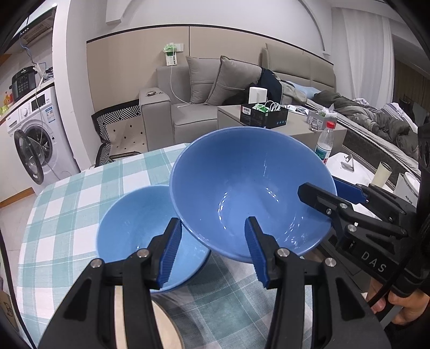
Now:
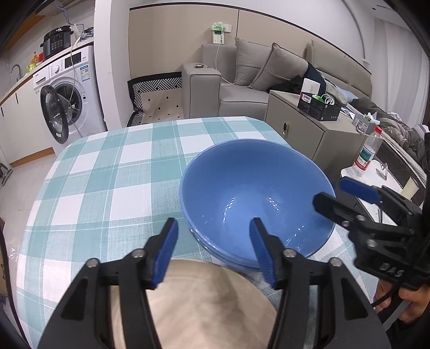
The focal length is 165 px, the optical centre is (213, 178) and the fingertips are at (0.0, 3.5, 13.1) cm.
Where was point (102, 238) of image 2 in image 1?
[69, 269]
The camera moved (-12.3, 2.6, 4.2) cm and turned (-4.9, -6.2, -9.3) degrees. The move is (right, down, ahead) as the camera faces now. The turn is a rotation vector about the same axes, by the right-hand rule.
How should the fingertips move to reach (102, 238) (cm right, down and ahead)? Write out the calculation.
In image 1: (69, 269)
Lens distortion: too large to triangulate
Depth ≈ 20.0 cm
Right of the camera ≈ -17.2 cm
Down from the camera ≈ 9.4 cm
From the fingertips = (right, down, depth) − fingertips = (-17.2, 9.4, 20.0) − (0.0, 3.5, 13.1) = (-17.2, 5.9, 6.9) cm
Between the fingers? no
